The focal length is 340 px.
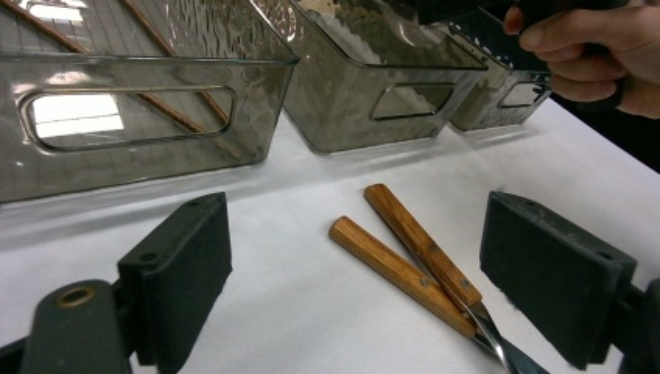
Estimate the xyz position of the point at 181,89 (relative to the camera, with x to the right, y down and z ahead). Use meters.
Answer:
(-0.068, -0.045, 0.154)

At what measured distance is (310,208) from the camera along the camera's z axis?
21.6 cm

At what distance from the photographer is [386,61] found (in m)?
0.379

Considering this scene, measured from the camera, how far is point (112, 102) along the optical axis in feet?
0.717

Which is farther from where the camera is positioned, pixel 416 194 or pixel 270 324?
pixel 416 194

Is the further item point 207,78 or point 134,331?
point 207,78

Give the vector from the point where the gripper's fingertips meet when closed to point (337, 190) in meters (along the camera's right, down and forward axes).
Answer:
(-0.005, -0.005, 0.121)

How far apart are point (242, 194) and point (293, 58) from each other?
0.084 meters

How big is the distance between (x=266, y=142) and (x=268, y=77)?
5.0cm

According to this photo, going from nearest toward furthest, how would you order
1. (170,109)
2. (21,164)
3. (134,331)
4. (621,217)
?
(134,331) → (21,164) → (170,109) → (621,217)

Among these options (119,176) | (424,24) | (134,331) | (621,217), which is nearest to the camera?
(134,331)

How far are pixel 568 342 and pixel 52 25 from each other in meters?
0.350

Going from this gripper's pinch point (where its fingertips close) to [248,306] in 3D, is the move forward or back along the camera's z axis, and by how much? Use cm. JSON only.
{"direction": "forward", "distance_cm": 4.6}

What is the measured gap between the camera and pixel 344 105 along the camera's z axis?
8.82 inches

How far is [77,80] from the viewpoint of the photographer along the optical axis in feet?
0.420

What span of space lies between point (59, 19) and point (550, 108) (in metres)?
0.602

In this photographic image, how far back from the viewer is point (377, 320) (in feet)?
0.582

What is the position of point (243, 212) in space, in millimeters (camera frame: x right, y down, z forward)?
(-50, 15, 196)

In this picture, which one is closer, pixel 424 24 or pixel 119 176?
pixel 119 176

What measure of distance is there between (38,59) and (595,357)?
177 millimetres

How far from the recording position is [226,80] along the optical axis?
0.532 feet

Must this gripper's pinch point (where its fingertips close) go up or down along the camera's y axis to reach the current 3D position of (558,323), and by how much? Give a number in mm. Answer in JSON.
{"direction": "down", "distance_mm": 19}

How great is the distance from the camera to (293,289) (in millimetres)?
174

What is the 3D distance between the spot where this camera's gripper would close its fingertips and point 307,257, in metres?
0.085

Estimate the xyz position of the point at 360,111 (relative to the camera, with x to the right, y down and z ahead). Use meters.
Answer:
(0.021, -0.053, 0.236)

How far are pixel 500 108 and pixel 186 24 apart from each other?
32.4cm

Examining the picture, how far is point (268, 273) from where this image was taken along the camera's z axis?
17.5 cm
